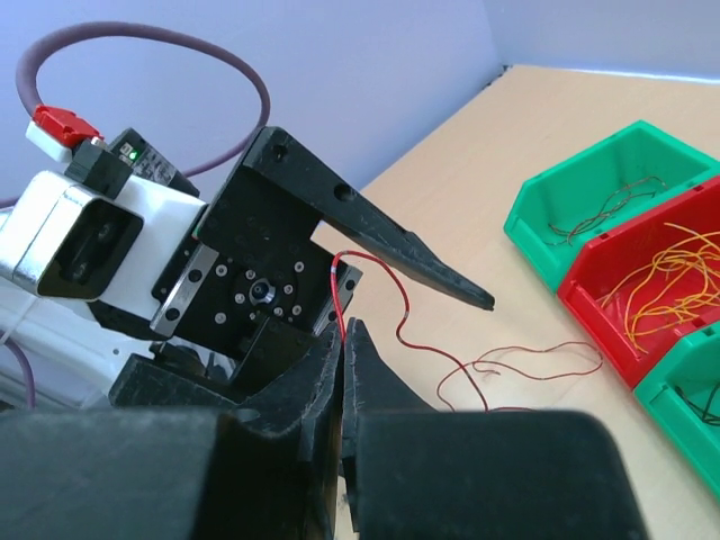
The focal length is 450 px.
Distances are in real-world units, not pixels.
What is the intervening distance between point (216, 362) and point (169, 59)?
57.3 centimetres

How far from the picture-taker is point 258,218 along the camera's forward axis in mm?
207

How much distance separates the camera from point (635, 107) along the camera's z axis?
612mm

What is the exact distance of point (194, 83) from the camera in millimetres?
653

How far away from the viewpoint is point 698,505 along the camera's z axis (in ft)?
1.030

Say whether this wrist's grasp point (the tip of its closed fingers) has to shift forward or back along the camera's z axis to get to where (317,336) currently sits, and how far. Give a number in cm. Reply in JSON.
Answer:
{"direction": "forward", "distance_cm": 8.3}

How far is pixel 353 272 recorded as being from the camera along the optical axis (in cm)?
24.9

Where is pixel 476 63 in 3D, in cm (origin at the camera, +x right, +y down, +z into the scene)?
(22.3, -41.0, 86.4)

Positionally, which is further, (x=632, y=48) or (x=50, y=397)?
(x=50, y=397)

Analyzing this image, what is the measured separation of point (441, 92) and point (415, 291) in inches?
18.71

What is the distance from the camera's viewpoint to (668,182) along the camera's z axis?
468 millimetres

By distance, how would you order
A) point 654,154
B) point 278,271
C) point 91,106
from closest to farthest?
1. point 278,271
2. point 654,154
3. point 91,106

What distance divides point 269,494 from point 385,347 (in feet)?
1.637

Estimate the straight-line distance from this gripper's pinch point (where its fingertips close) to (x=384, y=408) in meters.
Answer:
0.074

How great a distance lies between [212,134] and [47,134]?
574 mm

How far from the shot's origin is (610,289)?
446 millimetres

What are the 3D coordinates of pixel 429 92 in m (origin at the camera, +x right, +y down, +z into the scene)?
(0.127, -0.344, 0.845)

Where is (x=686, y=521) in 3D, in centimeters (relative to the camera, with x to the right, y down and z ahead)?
(22.9, 17.5, 31.1)

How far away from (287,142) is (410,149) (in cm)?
72.4

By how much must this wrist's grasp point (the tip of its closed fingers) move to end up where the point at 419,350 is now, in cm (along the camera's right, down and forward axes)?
(7.0, 7.0, 36.4)

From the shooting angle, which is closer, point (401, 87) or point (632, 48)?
point (632, 48)

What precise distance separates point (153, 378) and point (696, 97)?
2.315ft

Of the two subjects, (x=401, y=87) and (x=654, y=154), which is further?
(x=401, y=87)

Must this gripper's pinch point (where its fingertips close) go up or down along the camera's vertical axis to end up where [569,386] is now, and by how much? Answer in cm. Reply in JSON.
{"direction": "down", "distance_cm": 8.5}

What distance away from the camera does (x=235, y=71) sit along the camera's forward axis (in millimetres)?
672

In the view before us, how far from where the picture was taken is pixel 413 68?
806mm

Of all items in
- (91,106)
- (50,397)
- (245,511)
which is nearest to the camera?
(245,511)
